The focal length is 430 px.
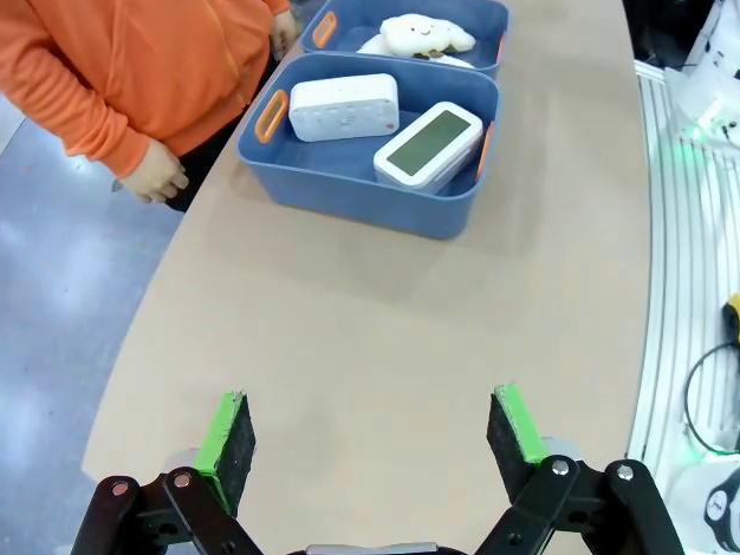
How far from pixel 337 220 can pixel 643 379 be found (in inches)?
19.66

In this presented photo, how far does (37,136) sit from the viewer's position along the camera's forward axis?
7.008ft

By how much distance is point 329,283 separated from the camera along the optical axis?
0.482 metres

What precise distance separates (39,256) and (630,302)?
7.722ft

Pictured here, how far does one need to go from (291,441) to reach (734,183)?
955mm

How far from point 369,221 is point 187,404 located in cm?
29.9

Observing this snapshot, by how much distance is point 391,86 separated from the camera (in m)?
0.489

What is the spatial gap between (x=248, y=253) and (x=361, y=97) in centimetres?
23.3

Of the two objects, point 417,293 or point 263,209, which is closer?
point 417,293

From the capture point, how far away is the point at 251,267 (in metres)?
0.501

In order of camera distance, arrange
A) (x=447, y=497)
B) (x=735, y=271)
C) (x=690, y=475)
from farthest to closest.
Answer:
(x=735, y=271)
(x=690, y=475)
(x=447, y=497)

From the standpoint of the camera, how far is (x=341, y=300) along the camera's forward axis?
473mm

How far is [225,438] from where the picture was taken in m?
0.109

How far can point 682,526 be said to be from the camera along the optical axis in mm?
401

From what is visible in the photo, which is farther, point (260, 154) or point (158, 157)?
point (158, 157)

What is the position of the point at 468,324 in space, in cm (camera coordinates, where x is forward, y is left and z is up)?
(44.6, -10.5, -4.9)

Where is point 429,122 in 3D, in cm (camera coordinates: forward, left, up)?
(48.8, -7.1, 18.6)

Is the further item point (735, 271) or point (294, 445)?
point (735, 271)

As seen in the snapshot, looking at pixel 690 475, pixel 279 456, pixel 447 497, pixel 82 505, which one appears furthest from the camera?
pixel 82 505

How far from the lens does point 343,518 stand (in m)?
0.378

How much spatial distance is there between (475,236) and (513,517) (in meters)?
0.433

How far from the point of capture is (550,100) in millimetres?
566

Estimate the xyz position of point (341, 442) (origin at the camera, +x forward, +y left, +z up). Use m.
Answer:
(0.411, 0.029, -0.166)
